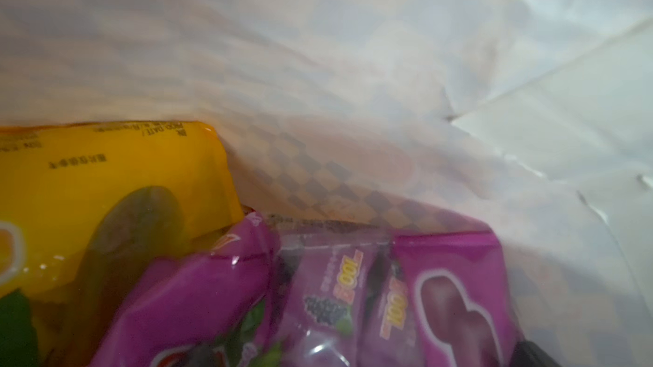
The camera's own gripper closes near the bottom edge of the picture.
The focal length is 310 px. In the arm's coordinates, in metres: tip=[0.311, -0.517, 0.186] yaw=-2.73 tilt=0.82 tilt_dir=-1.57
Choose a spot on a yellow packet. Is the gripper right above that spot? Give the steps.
Yellow packet: at (70, 191)
Going straight down, the gripper lands at: (358, 361)
Gap right in the picture ≈ -0.089 m
Gap up in the picture ≈ 0.050 m
Picture right, in the arm's axes = (cos(yaw), sin(yaw)) = (cos(-2.73), sin(-2.73)) = (-0.916, -0.400)
Picture up, in the arm's axes = (-sin(yaw), cos(yaw)) = (0.400, -0.916)
Move = gap right · picture right + gap up · picture up = -0.089 · (-0.916, -0.400) + 0.050 · (0.400, -0.916) = (0.102, -0.010) m
Goal = tip + move = (0.311, -0.517) + (0.102, -0.010) = (0.413, -0.527) m
Distance to move = √(0.102² + (-0.010)²) = 0.102 m
Lined up (within 0.02 m)? 0.102 ≥ 0.02, so no
